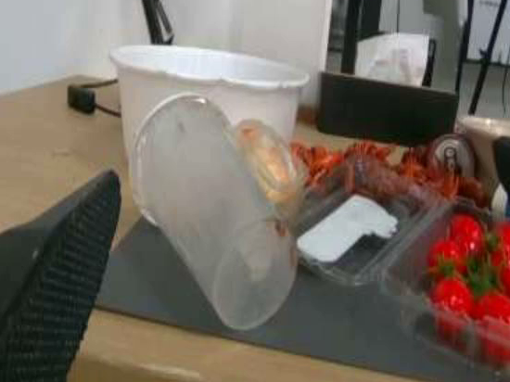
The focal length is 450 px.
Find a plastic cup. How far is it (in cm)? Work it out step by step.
Location: (199, 191)
Opposite edges: (167, 237), (260, 186)
Apparent size = sqrt((260 - 167)^2 + (237 - 186)^2) = 106 px
True size: about 6.5 cm
Distance = focal length * true size / apparent size = 450 * 6.5 / 106 = 27.6 cm
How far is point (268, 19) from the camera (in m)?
0.804
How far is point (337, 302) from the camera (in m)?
0.307
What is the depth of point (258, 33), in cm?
81.4
